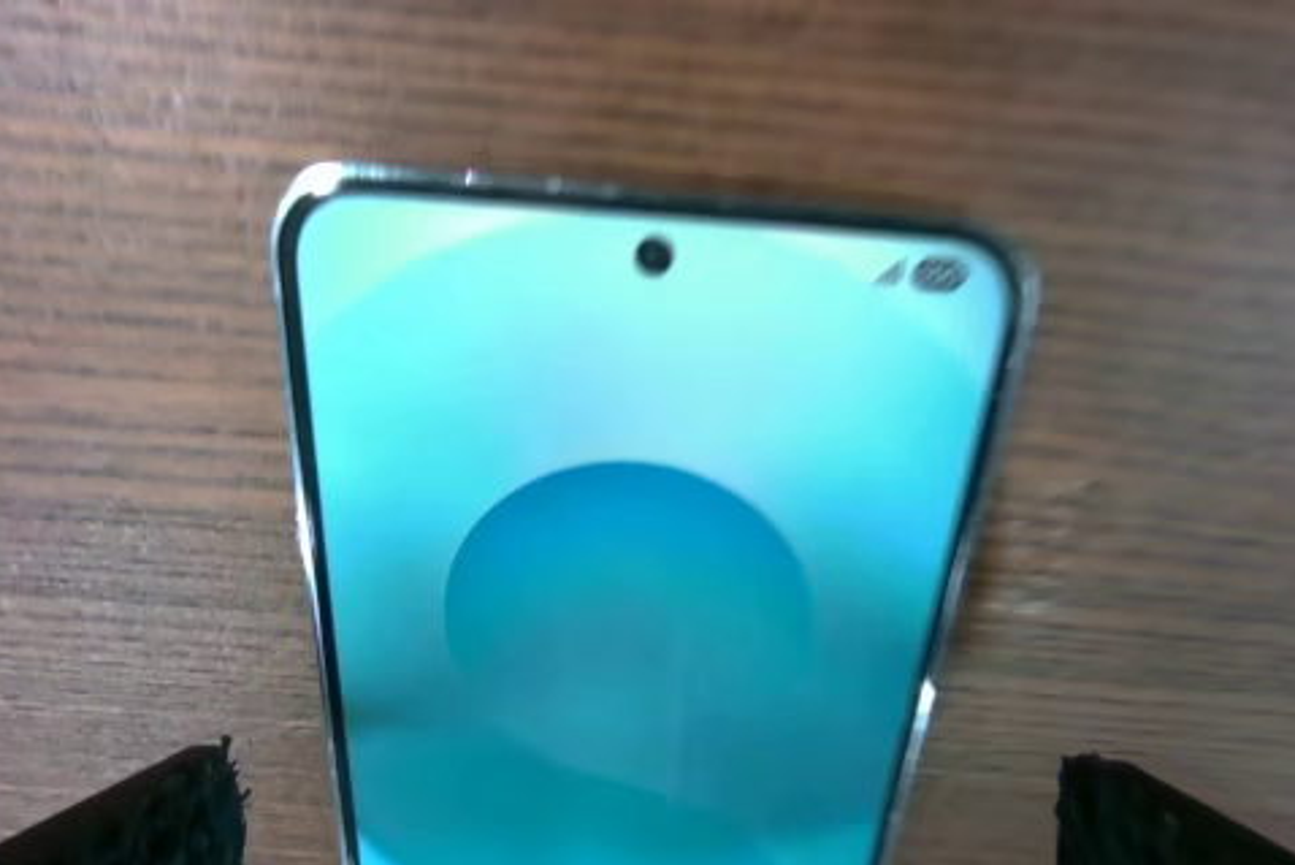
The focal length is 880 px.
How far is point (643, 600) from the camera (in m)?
0.098
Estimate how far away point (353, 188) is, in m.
0.080
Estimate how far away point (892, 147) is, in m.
0.085
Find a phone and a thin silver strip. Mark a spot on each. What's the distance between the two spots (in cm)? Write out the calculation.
Phone: at (651, 397), depth ≈ 8.8 cm
Thin silver strip: at (326, 177), depth ≈ 8.5 cm
Difference across the image ≈ 3.8 cm
Depth difference = 8.8 − 8.5 = 0.3 cm
Straight-line distance = √(difference across the image² + depth difference²) = √(3.8² + 0.3²) = 3.8 cm
